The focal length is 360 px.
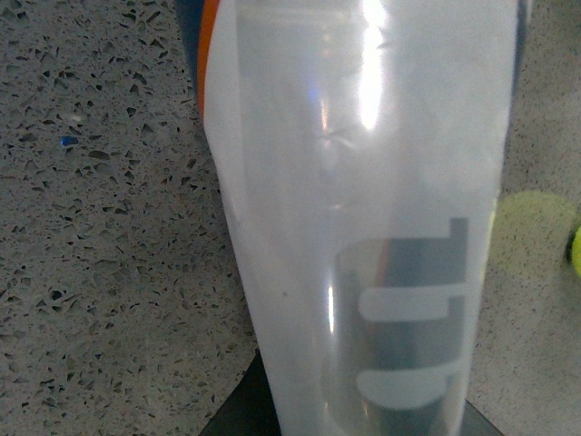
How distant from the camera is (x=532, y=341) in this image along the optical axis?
0.24 metres

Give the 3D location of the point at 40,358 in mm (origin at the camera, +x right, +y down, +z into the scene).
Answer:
(-68, 37, 98)

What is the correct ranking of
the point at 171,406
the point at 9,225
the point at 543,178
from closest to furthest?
1. the point at 9,225
2. the point at 171,406
3. the point at 543,178

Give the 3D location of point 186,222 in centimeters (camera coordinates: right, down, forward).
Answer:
(-3.2, 0.0, 11.2)

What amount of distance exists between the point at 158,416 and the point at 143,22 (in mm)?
120

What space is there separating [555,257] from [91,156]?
0.28 m

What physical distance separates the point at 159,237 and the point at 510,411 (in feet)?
0.81

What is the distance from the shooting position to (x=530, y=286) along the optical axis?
0.23 m

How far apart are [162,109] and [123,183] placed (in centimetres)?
2.4

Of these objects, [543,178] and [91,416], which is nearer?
[91,416]

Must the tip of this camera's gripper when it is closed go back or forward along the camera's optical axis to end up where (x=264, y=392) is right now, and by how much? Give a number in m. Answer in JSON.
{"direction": "back", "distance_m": 0.037}

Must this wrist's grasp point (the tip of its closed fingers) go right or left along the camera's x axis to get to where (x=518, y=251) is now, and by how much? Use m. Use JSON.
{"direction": "right", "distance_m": 0.130}

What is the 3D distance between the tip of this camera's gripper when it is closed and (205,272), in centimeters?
4.0

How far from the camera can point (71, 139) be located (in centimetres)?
9.4

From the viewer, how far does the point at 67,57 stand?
0.300ft

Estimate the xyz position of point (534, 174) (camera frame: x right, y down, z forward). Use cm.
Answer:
(14.7, -2.9, 21.7)

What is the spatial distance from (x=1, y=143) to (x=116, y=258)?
39mm

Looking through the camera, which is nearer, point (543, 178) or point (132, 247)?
point (132, 247)

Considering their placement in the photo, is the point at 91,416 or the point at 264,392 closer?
the point at 264,392

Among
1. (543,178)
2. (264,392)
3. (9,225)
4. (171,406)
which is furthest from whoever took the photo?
(543,178)

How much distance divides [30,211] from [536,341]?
11.23 inches

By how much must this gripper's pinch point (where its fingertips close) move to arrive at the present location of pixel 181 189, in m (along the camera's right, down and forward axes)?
(-0.041, -0.033, 0.009)

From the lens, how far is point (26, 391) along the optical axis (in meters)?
0.10

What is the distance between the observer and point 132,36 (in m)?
0.10

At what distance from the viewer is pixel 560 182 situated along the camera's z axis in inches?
9.23

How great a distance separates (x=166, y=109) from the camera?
10.4 centimetres

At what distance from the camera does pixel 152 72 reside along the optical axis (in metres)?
0.10
